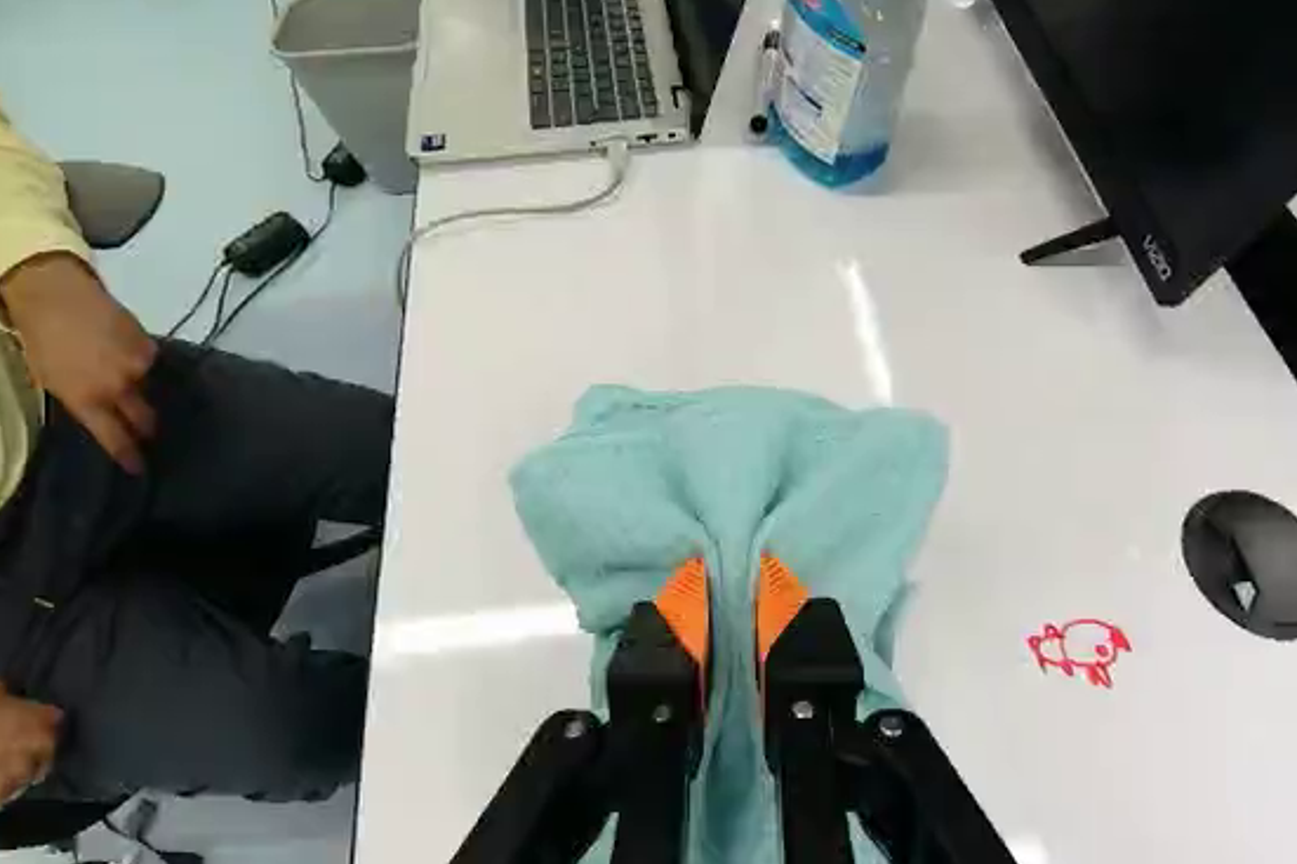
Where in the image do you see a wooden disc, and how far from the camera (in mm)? Can't see any wooden disc
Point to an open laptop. (x=582, y=36)
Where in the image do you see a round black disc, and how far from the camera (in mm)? (x=1255, y=566), 322 mm
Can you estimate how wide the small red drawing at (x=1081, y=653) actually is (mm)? 33
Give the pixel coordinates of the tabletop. (x=636, y=288)
